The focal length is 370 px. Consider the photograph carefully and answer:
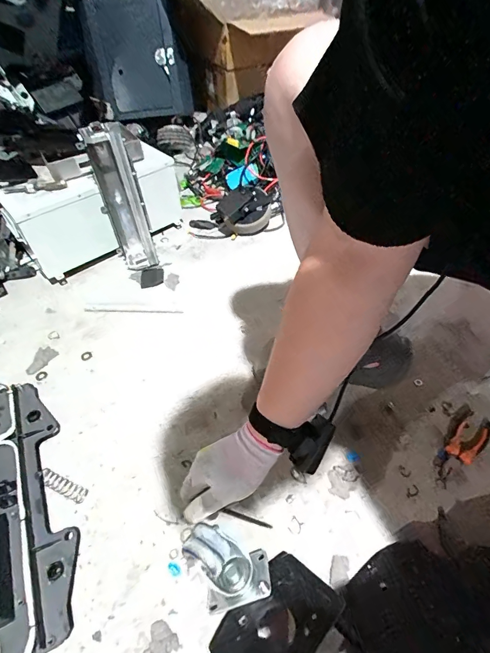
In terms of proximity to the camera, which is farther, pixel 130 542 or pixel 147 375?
pixel 147 375

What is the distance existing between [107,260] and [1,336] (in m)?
0.32

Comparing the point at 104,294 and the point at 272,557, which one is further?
the point at 104,294

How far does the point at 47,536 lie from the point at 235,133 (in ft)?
3.90

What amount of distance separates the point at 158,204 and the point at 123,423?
630 mm

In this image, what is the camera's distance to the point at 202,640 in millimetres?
504

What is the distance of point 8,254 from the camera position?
3.331 feet

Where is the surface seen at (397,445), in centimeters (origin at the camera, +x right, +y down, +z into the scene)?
(27.8, 21.7, 67.7)

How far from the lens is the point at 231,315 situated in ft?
2.99

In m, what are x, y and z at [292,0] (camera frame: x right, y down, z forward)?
(0.162, -1.119, 1.274)

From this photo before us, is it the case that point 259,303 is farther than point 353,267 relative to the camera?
Yes

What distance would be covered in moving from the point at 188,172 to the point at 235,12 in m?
0.51

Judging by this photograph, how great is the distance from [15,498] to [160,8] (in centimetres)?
158.9

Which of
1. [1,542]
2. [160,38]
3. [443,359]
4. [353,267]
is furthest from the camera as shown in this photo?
[160,38]

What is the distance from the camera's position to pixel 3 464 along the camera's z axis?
0.64 m

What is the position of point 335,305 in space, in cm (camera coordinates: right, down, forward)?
(9.3, -2.1, 38.0)

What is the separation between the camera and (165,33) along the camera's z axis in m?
1.35

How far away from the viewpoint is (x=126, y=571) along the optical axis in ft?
1.85

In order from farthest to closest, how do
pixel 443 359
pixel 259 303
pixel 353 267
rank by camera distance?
pixel 259 303, pixel 443 359, pixel 353 267

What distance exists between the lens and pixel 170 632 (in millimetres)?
515

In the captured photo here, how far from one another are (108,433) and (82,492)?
0.11 metres

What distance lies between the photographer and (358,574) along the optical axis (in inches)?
21.45

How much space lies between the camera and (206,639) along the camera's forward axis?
0.50m
